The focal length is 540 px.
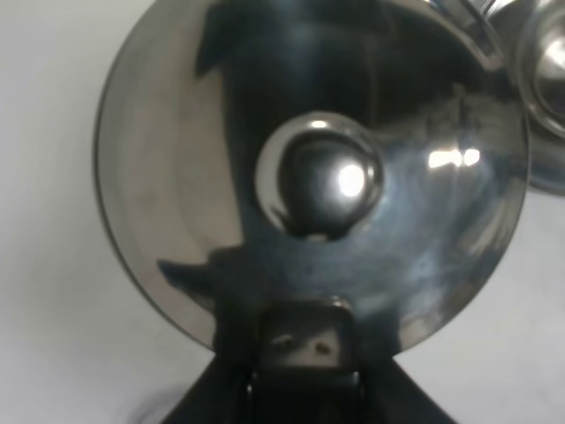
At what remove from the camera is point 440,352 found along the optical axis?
0.785 feet

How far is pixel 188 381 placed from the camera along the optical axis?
29.2cm

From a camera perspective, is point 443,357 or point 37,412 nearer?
point 443,357

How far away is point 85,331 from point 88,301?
0.019 metres

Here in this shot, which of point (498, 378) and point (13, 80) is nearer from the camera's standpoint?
point (498, 378)

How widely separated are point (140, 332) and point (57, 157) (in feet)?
0.371

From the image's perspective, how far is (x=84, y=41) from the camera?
0.302 m

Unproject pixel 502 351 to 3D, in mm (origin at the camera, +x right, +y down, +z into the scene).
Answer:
(94, 61, 230)

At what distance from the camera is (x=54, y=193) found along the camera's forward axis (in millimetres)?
320

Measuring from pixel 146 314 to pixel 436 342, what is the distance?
156 millimetres

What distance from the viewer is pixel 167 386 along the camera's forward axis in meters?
0.299

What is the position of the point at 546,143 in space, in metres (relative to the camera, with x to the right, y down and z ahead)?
(0.104, -0.025, 0.214)

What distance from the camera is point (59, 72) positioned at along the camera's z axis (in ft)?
1.021

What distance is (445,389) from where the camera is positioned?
0.785 ft

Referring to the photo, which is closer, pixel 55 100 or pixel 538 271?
pixel 538 271

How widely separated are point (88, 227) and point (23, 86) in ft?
0.308

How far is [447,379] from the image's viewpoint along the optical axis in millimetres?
239

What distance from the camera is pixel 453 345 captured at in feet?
0.778

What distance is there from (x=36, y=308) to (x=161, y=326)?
0.301 ft

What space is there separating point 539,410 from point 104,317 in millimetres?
228

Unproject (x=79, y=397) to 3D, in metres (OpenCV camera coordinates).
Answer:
(-0.121, 0.114, 0.325)
